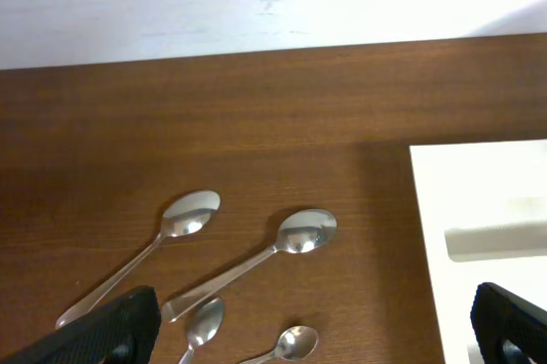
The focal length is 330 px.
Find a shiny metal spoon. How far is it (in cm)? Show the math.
Location: (208, 317)
Endpoints: (187, 327), (209, 340)
Apparent size = sqrt((209 - 187)^2 + (340 - 327)^2) = 26 px
True size ≈ 2.4 cm
Distance from the camera = focal length * true size / apparent size = 330 * 2.4 / 26 = 30.5 cm
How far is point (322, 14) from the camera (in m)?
0.402
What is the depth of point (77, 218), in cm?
34.9
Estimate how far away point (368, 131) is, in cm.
39.0
